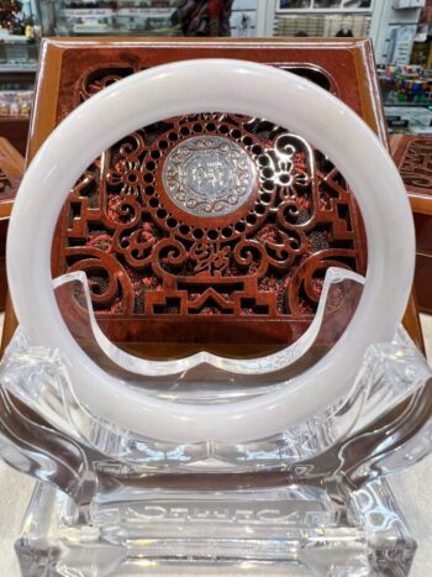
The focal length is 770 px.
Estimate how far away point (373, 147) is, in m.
0.14
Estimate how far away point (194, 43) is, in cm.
19.7
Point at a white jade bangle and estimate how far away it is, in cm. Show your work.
Position in the image: (245, 100)
Edge pixels: (8, 241), (411, 237)
Size in the image = √((411 − 8)² + (241 − 237)²) = 403 px
Actual size ≈ 7.7 cm
Distance = focal length × actual size ÷ size in the image = 770 × 7.7 ÷ 403 = 14.7 cm
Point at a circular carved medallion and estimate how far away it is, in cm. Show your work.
Position in the image: (209, 176)
Edge pixels: (162, 173), (256, 178)
Size in the image = √((256 − 162)² + (178 − 173)²) = 94 px
Actual size ≈ 2.3 cm
Distance = focal length × actual size ÷ size in the image = 770 × 2.3 ÷ 94 = 18.8 cm
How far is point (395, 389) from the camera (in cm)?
14.8
